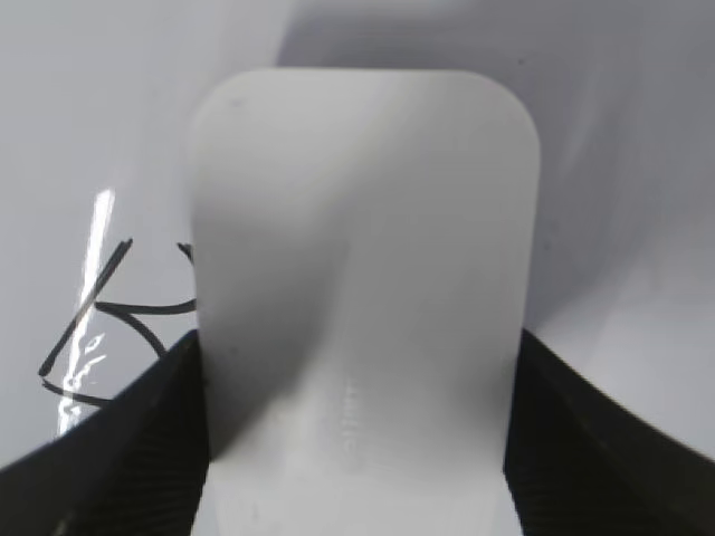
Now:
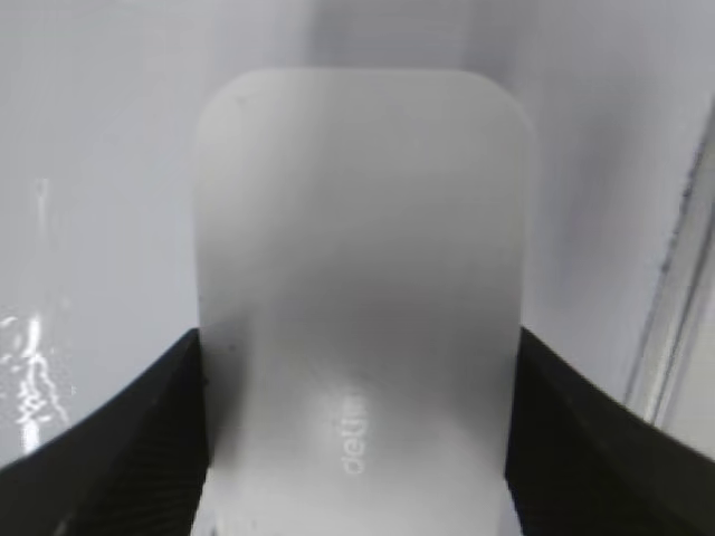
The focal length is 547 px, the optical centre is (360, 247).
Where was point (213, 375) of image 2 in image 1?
on the gripper
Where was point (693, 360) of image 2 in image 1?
out of view
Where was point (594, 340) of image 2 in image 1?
out of view
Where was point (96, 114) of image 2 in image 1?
out of view
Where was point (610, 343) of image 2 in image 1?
out of view
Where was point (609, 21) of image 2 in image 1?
out of view
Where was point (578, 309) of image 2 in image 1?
out of view
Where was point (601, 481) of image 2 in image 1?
on the gripper
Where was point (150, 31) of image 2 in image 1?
out of view
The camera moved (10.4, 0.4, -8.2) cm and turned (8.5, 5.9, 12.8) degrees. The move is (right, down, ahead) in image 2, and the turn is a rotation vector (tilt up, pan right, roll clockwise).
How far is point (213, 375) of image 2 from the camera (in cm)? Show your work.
In image 1: it moves with the camera, so can't triangulate
Estimated depth ≈ 10.7 cm
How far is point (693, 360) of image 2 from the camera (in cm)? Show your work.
In image 1: out of view, so can't triangulate
Estimated depth ≈ 22.6 cm
